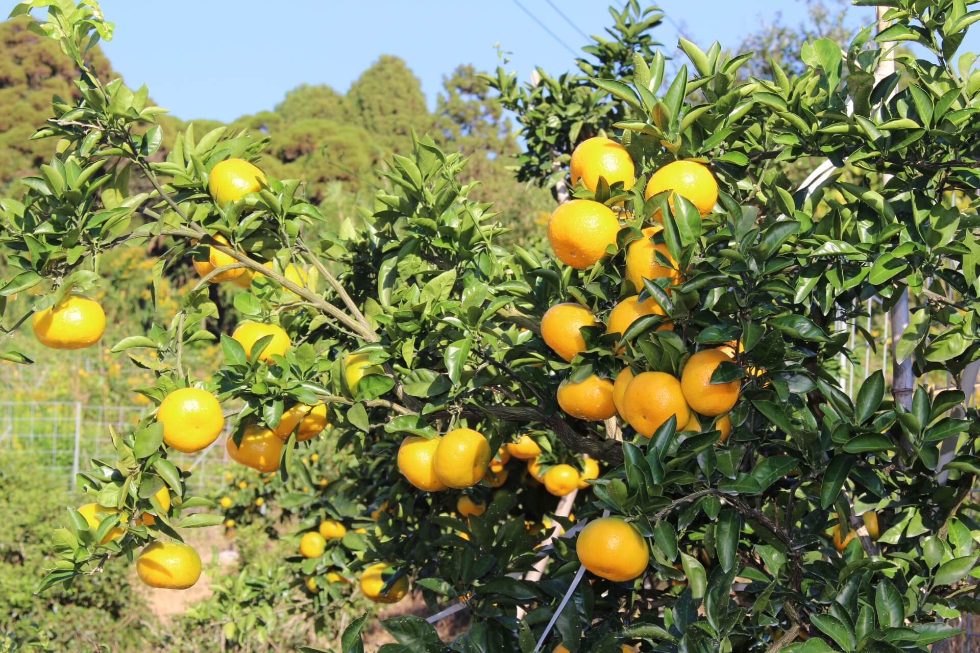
The width of the ripe yellow mandarin orange at (685,185) is 7 cm.
The citrus tree branch at (334,285) lies at a distance from the metal pole at (901,306) of about 75 cm.
Of the ripe yellow mandarin orange at (685,185) and the citrus tree branch at (334,285), the one nearer the lens is the ripe yellow mandarin orange.
